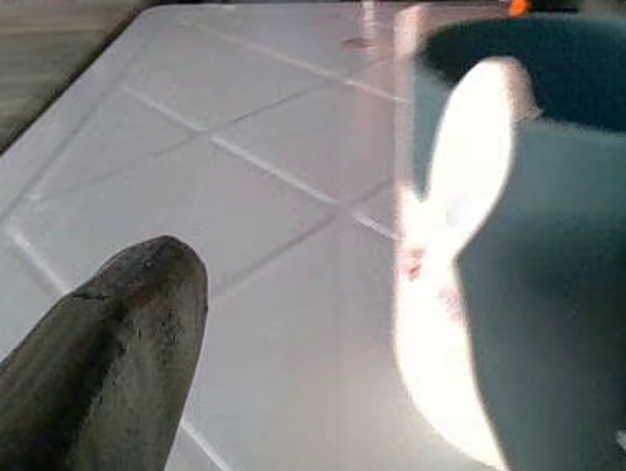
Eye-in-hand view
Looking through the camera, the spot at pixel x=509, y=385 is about 0.13m away.
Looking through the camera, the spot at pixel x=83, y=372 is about 0.07m away.
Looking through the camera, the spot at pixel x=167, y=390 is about 0.09m away.
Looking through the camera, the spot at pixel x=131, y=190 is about 0.29m away.
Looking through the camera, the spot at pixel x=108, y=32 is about 0.50m away.
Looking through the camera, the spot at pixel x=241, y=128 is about 0.35m away.
